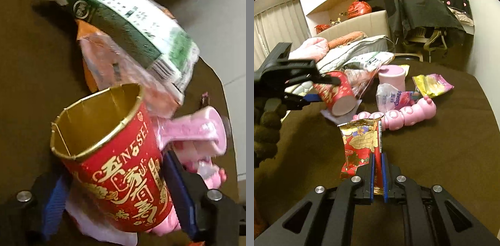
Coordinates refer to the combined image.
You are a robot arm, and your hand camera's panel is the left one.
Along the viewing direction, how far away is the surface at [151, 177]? About 10.4 cm from the camera.
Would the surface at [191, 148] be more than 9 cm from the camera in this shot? yes
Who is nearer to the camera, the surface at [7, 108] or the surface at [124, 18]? I'd say the surface at [7, 108].
